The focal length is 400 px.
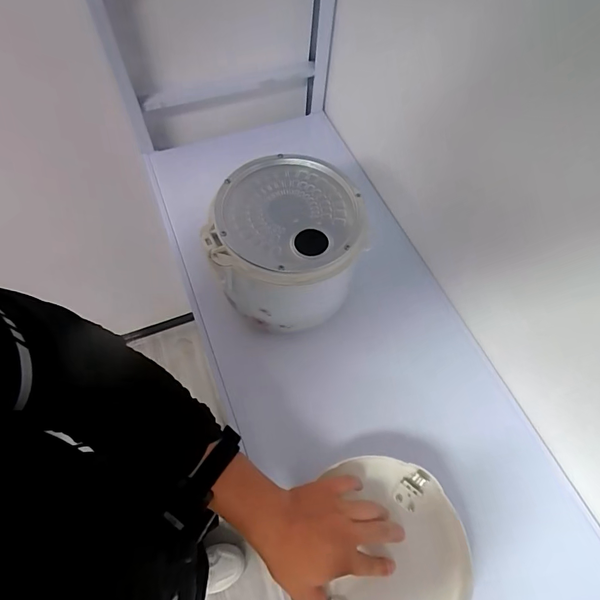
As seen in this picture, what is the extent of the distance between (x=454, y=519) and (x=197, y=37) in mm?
840

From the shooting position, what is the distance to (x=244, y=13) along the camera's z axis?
1.963ft

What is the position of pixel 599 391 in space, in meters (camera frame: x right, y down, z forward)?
(0.462, 0.139, 0.624)

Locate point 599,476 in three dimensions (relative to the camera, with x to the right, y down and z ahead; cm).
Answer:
(43.0, 25.3, 58.7)

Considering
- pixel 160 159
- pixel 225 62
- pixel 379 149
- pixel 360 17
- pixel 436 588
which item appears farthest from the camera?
pixel 379 149

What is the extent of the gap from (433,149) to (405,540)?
859 millimetres

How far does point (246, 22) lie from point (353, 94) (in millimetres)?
307

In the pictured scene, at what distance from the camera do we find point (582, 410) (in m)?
0.645

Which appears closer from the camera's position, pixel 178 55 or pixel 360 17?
pixel 360 17

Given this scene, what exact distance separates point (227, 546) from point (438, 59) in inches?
58.12

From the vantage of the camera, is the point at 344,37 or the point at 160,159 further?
the point at 160,159

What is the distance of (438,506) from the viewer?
1.630ft

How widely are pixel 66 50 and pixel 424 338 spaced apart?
0.819m

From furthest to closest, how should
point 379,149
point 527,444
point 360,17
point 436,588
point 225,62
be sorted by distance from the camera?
point 379,149
point 225,62
point 360,17
point 527,444
point 436,588

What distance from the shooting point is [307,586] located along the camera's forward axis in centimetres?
41.0

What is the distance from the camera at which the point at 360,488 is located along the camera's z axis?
1.605 feet

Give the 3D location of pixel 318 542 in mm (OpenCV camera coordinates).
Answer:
(19, 243, 412)

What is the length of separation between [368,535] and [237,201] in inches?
16.69

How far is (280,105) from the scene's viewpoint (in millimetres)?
943

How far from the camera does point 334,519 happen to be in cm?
43.4

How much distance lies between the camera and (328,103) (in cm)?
87.4

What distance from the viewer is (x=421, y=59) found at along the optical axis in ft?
2.604
